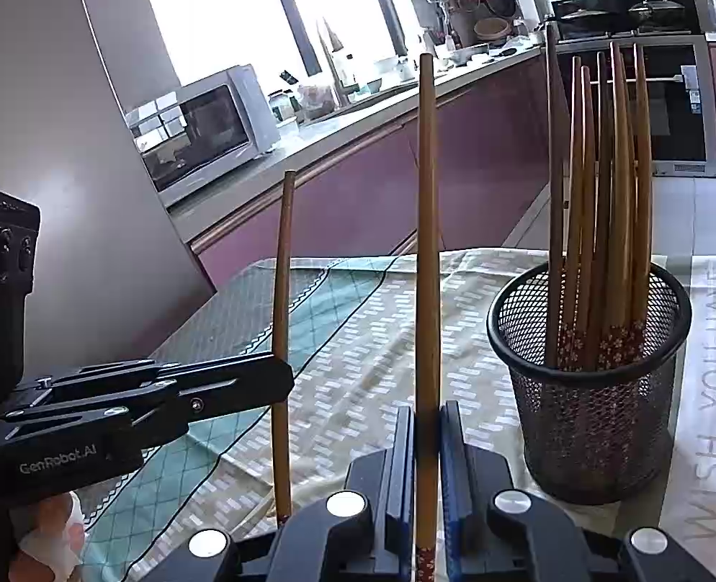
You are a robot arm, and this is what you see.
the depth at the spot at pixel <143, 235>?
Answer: 25.1in.
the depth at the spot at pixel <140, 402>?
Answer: 5.2in.
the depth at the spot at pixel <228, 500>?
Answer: 11.0in.
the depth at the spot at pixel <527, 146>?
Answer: 77.1in.
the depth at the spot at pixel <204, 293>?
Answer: 28.6in.
